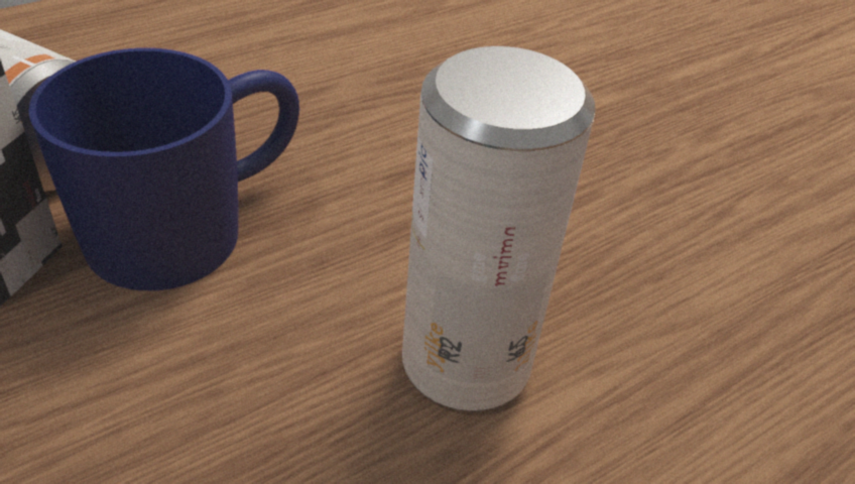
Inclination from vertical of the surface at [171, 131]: 3°
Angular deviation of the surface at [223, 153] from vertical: 2°
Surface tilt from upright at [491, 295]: 0°
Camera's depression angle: 43°
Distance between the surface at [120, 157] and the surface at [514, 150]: 6.1 inches
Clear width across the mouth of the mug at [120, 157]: 2.8 inches
